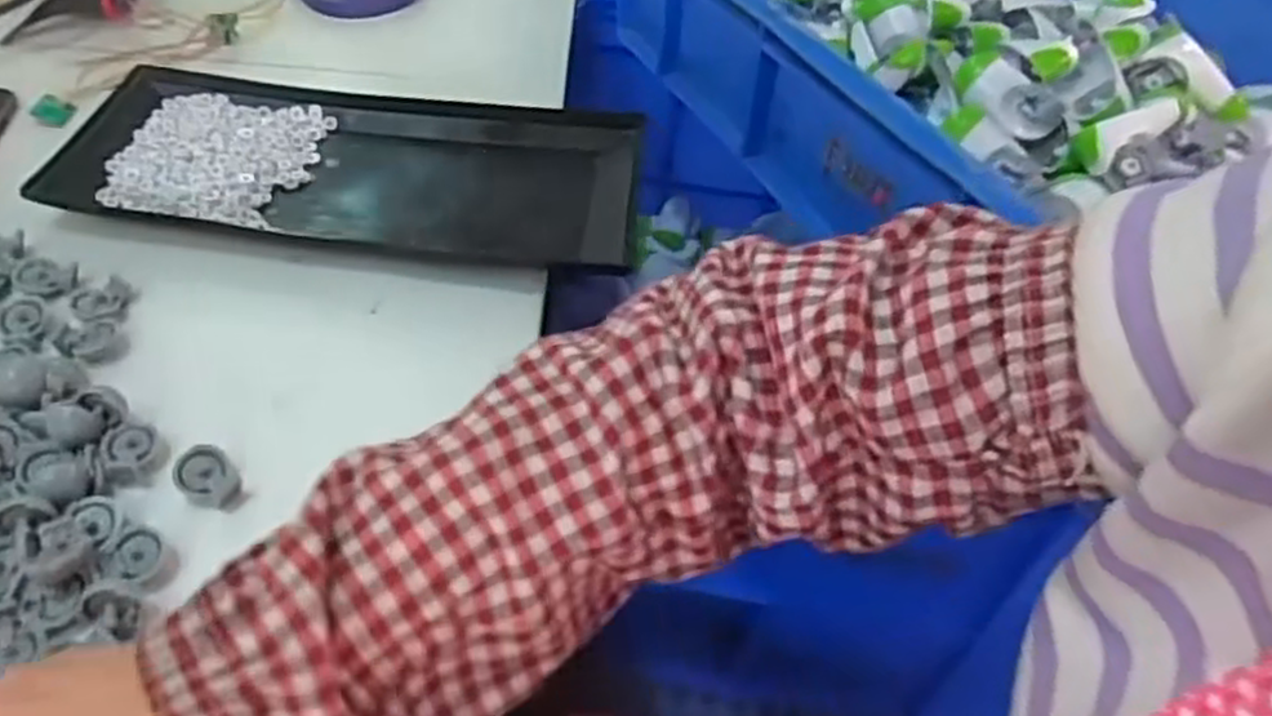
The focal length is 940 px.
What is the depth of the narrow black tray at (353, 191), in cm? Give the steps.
Edges: (51, 157), (637, 214)
Actual size ~ 37.2 cm
Size in pixels = sqrt((637 - 51)**2 + (214 - 157)**2) = 589 px
Distance from the camera = focal length * actual size / size in pixels = 940 * 37.2 / 589 = 59.4 cm
